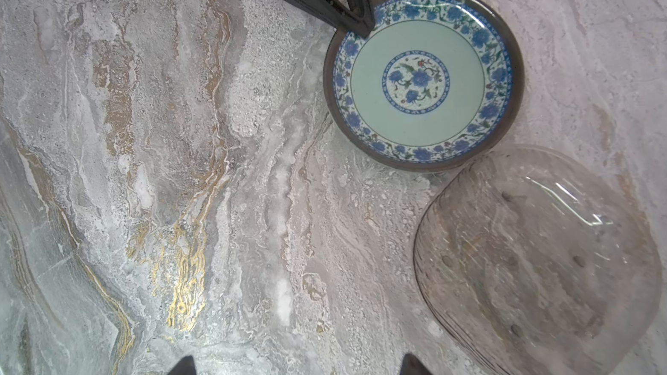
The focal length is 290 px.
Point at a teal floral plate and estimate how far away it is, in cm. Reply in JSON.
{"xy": [425, 83], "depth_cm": 23.9}
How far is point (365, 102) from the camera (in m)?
0.24
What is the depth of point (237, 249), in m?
0.24
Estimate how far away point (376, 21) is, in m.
0.25
